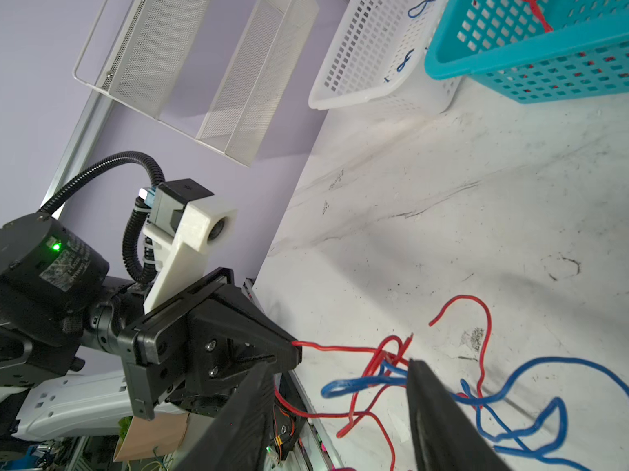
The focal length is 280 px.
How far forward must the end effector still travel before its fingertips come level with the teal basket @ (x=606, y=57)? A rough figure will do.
approx. 5 in
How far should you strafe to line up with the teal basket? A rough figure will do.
right: 7 in
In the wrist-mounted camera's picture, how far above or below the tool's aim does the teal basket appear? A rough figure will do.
up: 4 in
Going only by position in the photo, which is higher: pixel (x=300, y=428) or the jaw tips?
the jaw tips
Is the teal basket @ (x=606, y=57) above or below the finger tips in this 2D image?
above
